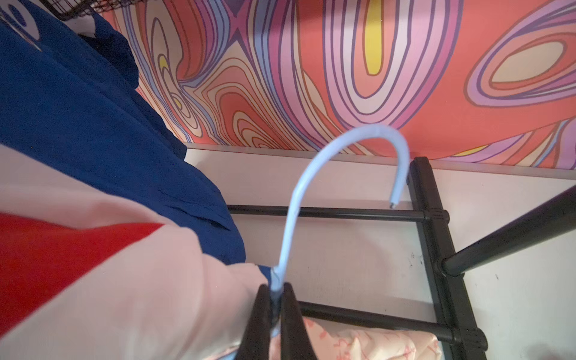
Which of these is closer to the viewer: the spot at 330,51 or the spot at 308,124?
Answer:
spot at 330,51
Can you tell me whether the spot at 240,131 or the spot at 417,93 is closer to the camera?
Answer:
spot at 417,93
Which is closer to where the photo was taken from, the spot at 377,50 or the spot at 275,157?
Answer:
spot at 377,50
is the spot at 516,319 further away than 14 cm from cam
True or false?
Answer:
true
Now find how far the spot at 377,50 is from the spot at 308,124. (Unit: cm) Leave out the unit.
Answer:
19.6
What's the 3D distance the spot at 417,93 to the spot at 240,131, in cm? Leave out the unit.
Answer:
42.4
